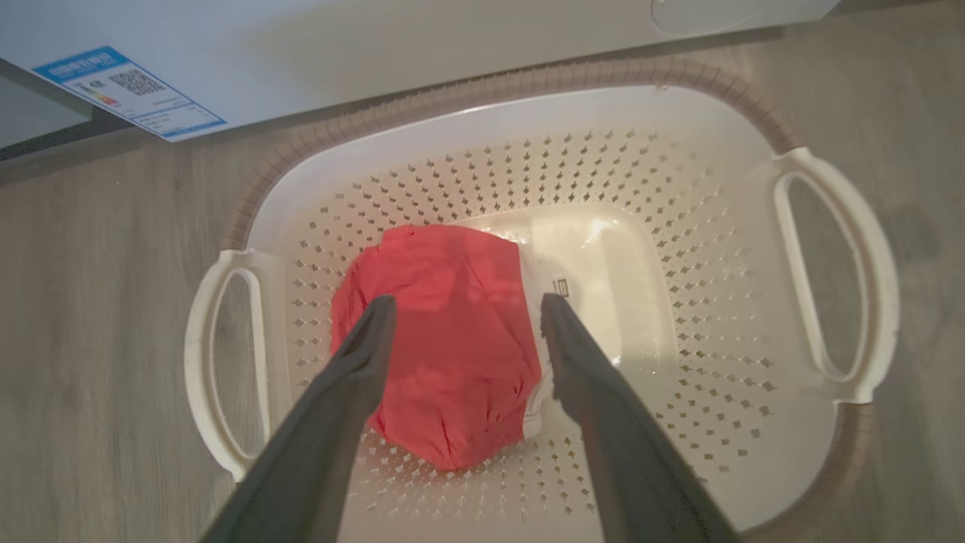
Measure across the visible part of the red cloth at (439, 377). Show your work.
Actual size ≈ 16.9 cm
Edge pixels: (411, 226), (456, 469)
Size in pixels = √((456 − 411)² + (469 − 226)²) = 247 px
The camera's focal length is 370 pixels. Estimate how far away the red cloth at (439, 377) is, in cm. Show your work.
Distance = focal length × actual size / size in pixels = 370 × 16.9 / 247 = 25.3 cm
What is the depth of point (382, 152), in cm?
21.3
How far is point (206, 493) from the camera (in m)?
0.35
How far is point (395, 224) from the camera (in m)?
0.28
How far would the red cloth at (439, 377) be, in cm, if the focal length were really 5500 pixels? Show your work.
Distance = focal length × actual size / size in pixels = 5500 × 16.9 / 247 = 376.3 cm
